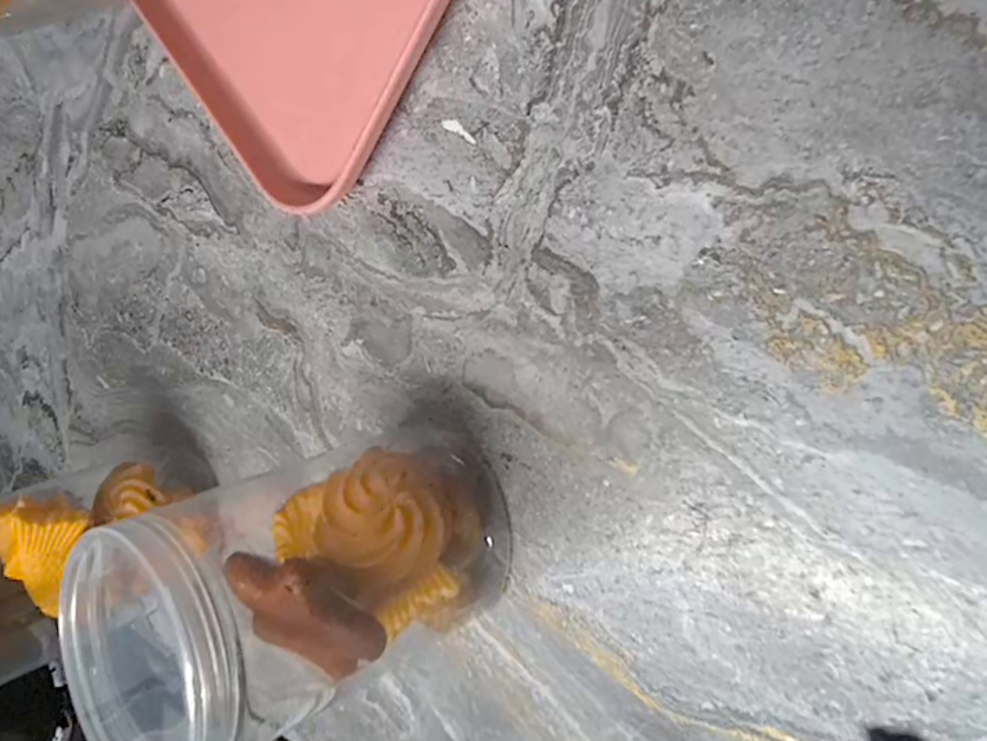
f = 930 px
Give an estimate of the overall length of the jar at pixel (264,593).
Roughly 0.136 m
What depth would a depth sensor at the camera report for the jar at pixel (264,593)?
Roughly 0.241 m
